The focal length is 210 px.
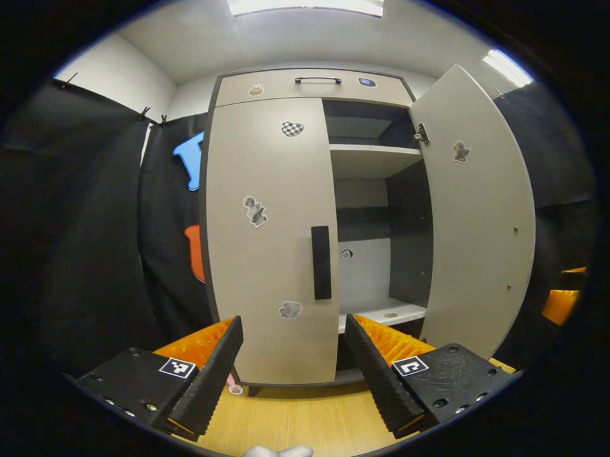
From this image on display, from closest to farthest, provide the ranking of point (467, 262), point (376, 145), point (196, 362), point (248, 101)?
point (196, 362) → point (467, 262) → point (248, 101) → point (376, 145)

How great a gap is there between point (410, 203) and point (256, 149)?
1.389 feet

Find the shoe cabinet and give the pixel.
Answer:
(312, 85)

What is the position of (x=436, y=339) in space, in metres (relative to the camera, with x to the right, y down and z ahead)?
(0.315, 0.296, 0.337)

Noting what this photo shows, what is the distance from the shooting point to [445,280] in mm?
349

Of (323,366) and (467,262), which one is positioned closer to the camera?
(467,262)

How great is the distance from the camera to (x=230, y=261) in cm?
35.8

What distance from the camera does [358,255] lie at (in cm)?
65.7

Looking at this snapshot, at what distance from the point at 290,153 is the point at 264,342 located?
44.3 cm

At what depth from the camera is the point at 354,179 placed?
2.137 ft

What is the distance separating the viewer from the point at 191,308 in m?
0.734

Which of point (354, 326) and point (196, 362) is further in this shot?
point (354, 326)

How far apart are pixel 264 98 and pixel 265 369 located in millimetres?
723

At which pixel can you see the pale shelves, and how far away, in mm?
(374, 158), 447 mm

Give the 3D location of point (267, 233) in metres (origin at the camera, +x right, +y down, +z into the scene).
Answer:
(-0.068, 0.011, 0.362)

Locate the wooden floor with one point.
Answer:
(299,412)

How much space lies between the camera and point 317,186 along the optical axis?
367 mm

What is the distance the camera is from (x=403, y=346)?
0.291ft

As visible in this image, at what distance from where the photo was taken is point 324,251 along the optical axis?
1.132 feet

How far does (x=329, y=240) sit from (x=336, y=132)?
43.5cm
